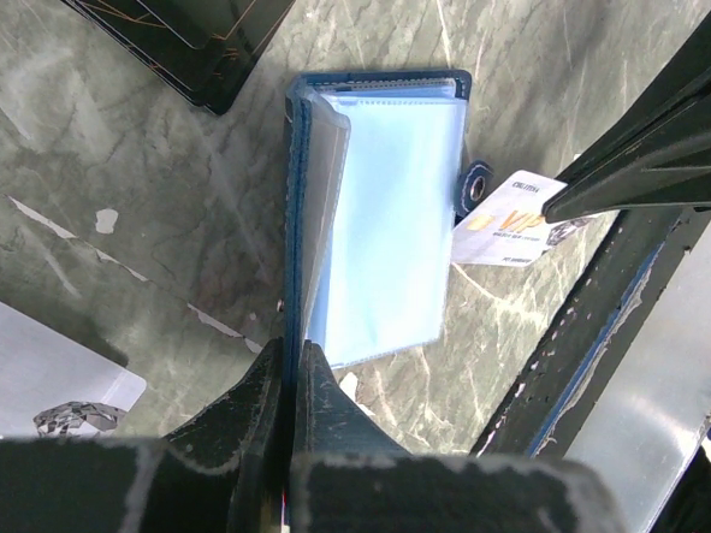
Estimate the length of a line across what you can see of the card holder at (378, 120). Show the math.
Physical size ≈ 10.7 cm
Edges: (376, 356), (379, 72)
Apparent size = √((379 - 376)² + (356 - 72)²) = 284 px
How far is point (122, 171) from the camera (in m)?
0.142
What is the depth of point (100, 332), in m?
0.153
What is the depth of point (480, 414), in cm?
30.6
